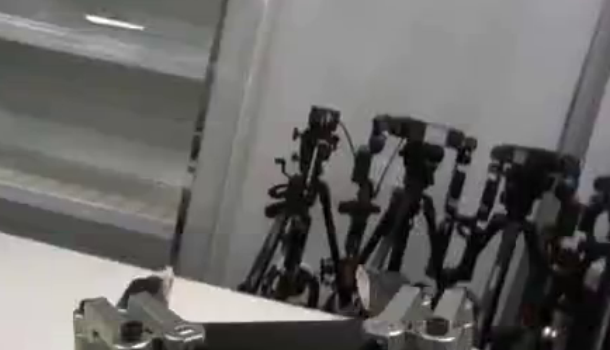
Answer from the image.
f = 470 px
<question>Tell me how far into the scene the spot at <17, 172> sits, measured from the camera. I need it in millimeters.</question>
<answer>1137mm</answer>
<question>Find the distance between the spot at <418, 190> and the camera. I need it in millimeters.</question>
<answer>1190mm</answer>
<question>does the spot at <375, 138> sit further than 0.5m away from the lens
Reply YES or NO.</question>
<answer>YES</answer>
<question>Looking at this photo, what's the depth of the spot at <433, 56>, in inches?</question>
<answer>61in</answer>
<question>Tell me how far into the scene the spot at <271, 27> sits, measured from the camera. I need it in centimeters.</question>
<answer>151cm</answer>
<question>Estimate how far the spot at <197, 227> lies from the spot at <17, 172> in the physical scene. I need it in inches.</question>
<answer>20in</answer>
